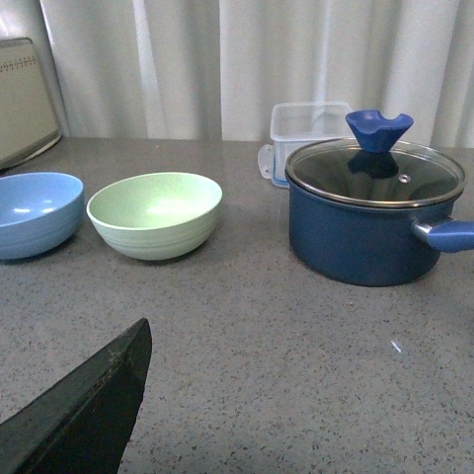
Please say if the blue bowl at (x=9, y=231) is on the left or right of the tool. Format: JSON -> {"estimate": "left"}
left or right of the gripper, the green bowl at (x=156, y=216)? Format: JSON -> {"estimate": "left"}
Question for the scene: gripper goes 10 cm ahead in its facing direction — is the blue bowl at (x=9, y=231) still beyond it? Format: JSON -> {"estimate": true}
Along the tool's pointing axis, how far past the tip is the green bowl at (x=156, y=216) (cm)? Format: JSON -> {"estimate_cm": 32.8}
